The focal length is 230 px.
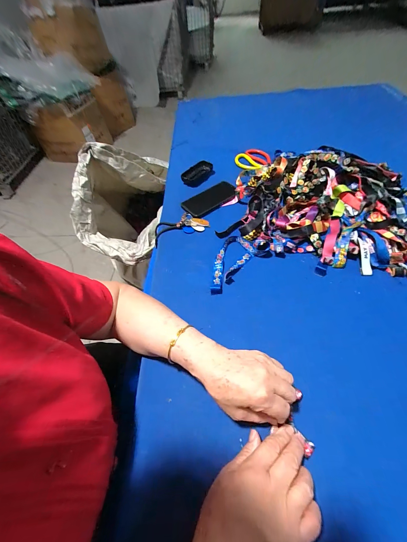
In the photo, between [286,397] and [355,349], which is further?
[355,349]

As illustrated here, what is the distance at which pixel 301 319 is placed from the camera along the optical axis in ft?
1.50

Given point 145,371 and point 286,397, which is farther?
point 145,371

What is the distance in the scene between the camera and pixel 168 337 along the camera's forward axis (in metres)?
0.35

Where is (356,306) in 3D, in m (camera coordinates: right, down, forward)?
(0.297, 0.070, 0.447)

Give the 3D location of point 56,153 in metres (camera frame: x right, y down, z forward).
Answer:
(-1.388, -1.110, 2.167)

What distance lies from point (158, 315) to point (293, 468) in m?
0.26

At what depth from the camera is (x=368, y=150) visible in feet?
3.88

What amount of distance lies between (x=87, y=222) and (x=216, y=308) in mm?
667

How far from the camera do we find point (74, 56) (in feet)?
6.38

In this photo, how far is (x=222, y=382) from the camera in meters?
0.30

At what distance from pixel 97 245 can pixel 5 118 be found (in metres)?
1.98

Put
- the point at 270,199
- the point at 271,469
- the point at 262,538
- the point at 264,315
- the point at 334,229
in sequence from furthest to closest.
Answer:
the point at 270,199
the point at 334,229
the point at 264,315
the point at 271,469
the point at 262,538

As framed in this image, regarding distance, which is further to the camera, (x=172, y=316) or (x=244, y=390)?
(x=172, y=316)

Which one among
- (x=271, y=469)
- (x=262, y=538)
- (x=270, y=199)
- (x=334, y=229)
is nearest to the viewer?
(x=262, y=538)

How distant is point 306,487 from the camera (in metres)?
0.26

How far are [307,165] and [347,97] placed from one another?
822 mm

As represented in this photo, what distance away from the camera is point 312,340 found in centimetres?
43.7

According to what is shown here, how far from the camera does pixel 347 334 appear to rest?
0.43m

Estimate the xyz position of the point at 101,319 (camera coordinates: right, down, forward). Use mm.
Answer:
(-167, 79, 376)

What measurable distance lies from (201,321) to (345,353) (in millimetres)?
275

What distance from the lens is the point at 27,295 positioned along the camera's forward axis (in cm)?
25.7

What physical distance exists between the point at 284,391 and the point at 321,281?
26.3 cm
